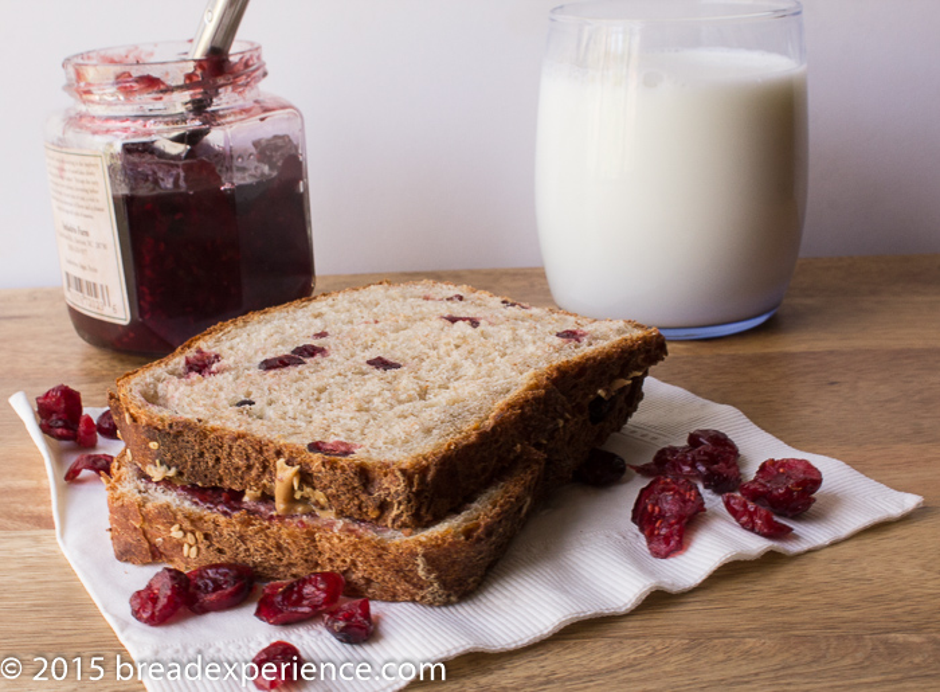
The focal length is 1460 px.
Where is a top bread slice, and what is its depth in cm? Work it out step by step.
Location: (384, 398)
Endpoints: (118, 426), (662, 354)
Size in the image = √((662 − 118)² + (426 − 354)²) = 549 px
True size ≈ 14.2 cm
Distance from the camera = focal length × true size ÷ size in the image = 1460 × 14.2 ÷ 549 = 37.8 cm
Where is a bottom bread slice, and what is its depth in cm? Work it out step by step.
Location: (321, 536)
Endpoints: (112, 524), (506, 544)
Size in the image = √((506 − 112)² + (544 − 524)²) = 395 px
True size ≈ 9.3 cm
Distance from the camera = focal length × true size ÷ size in the image = 1460 × 9.3 ÷ 395 = 34.4 cm
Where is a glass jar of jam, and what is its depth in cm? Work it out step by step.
Location: (175, 195)
Endpoints: (175, 45), (175, 346)
Size in the image = 346 − 45 = 301 px
True size ≈ 9.3 cm
Distance from the camera = focal length × true size ÷ size in the image = 1460 × 9.3 ÷ 301 = 45.1 cm
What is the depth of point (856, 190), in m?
0.58
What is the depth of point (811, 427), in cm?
41.7
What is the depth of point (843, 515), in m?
0.36
